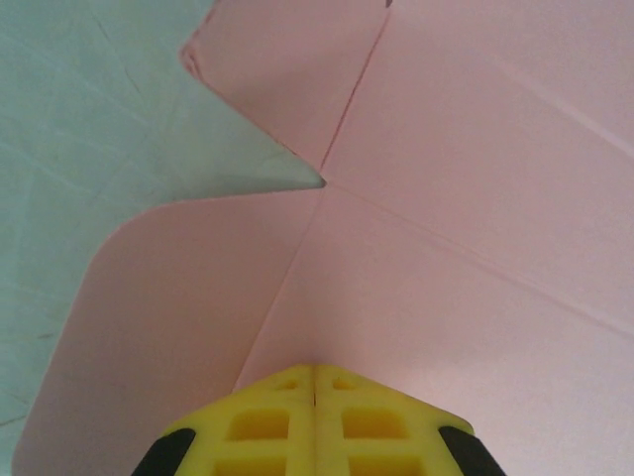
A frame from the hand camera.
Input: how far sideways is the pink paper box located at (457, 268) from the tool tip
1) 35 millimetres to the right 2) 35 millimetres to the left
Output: 1
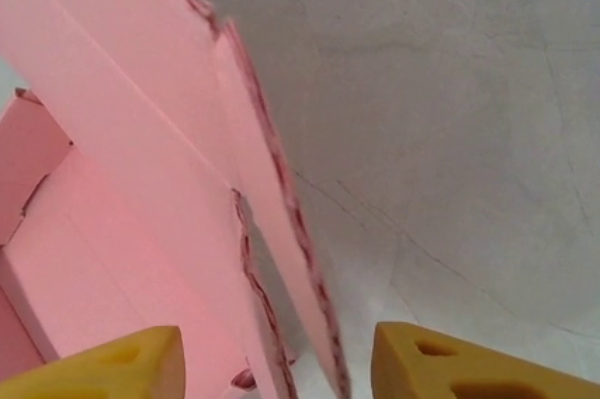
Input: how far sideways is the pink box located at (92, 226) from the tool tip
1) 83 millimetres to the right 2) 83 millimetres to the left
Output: 2
